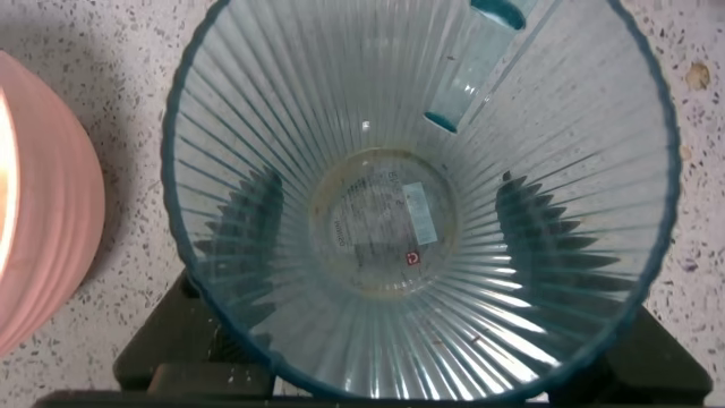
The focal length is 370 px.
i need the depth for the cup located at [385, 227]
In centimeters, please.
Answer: 15.1 cm
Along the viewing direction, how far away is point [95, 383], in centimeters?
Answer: 17.7 cm
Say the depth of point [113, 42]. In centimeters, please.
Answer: 19.0 cm
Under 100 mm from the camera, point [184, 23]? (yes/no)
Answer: no
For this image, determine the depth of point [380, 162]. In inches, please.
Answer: 6.1 in
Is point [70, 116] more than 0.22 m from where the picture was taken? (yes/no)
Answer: no
